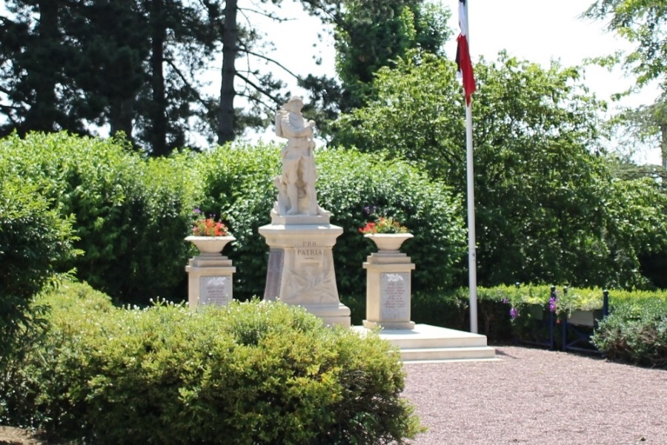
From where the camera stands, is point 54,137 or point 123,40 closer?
point 54,137

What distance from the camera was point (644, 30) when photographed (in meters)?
20.8

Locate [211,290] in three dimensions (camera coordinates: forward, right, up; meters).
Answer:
(15.46, -1.92, -1.07)

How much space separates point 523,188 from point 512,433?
14.5m

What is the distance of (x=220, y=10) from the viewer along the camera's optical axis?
2967cm

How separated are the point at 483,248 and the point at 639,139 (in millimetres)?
5744

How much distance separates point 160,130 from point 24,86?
517cm

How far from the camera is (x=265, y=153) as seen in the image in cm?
2100

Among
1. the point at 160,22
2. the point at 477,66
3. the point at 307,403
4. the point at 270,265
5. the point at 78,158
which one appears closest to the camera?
the point at 307,403

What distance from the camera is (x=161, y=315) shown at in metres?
7.05

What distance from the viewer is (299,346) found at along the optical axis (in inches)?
256

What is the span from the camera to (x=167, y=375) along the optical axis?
20.9 ft

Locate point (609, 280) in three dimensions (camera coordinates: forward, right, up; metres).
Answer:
(22.89, 6.43, -1.36)

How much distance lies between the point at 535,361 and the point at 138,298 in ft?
26.7

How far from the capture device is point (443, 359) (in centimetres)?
1389

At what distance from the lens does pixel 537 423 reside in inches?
344

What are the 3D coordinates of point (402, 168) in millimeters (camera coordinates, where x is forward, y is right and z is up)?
(19875, 1387, 1087)

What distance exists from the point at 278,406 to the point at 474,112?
54.8 feet

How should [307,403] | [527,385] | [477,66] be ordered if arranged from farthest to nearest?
[477,66]
[527,385]
[307,403]

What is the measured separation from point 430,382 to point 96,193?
27.3 ft

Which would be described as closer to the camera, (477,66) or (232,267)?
(232,267)

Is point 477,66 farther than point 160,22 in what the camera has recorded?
No

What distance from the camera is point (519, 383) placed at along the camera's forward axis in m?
11.4
